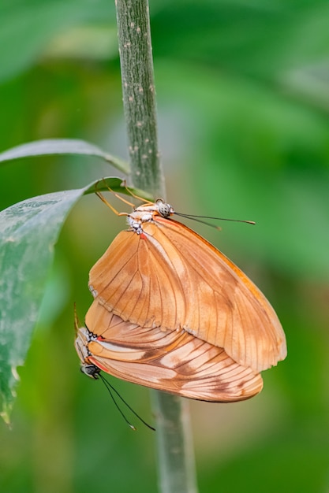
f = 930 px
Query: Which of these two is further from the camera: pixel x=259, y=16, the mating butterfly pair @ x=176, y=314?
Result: Pixel x=259, y=16.
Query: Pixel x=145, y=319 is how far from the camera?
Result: 20.4 centimetres.
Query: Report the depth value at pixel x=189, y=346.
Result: 20.3 centimetres.
